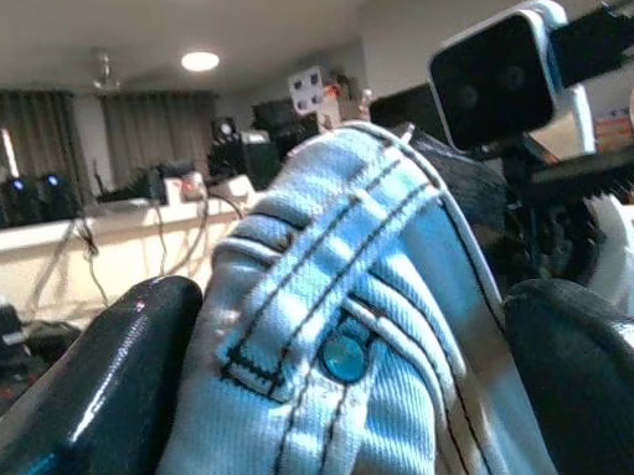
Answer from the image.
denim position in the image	(x=330, y=329)
